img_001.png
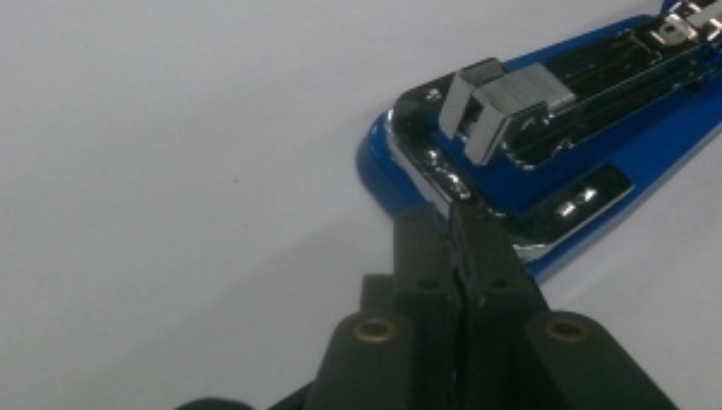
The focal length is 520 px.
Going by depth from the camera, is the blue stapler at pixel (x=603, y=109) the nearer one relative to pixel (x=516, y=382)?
No.
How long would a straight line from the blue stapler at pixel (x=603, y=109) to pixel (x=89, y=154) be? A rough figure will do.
126 mm.
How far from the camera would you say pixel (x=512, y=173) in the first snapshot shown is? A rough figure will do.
119 mm.
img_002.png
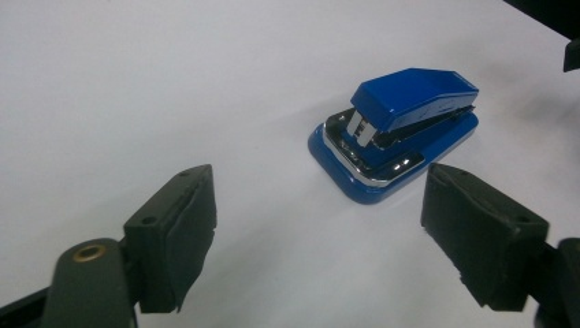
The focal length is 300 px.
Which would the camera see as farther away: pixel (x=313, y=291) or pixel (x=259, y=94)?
Pixel (x=259, y=94).
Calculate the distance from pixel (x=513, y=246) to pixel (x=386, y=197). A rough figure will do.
108 mm.
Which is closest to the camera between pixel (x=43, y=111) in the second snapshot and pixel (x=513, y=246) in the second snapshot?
Pixel (x=513, y=246) in the second snapshot.
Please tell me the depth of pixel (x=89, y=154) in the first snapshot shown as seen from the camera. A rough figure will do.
129 mm.
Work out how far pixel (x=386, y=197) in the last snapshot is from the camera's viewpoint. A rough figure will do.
173 mm.
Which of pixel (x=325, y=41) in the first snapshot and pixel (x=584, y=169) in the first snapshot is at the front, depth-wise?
Pixel (x=584, y=169) in the first snapshot.
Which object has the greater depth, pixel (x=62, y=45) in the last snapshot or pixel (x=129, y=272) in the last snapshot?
Pixel (x=62, y=45) in the last snapshot.
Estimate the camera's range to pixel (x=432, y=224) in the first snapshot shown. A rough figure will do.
91 mm.
